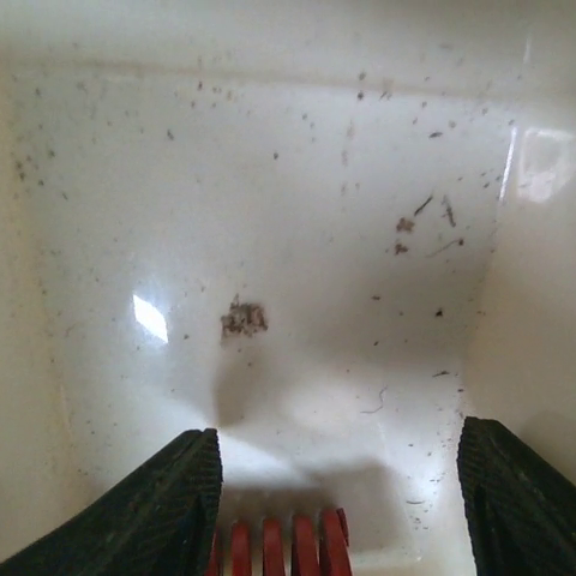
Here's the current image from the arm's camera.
Input: need to line the fingers up with the loose spring located at 277,546, which way, left or right?
Output: left
Input: What up/down adjustment of the end effector, in its own frame, centers it on the loose spring located at 277,546?
Output: 0.035 m down
Input: Estimate the distance from the camera to the loose spring located at 277,546.
Output: ~0.113 m
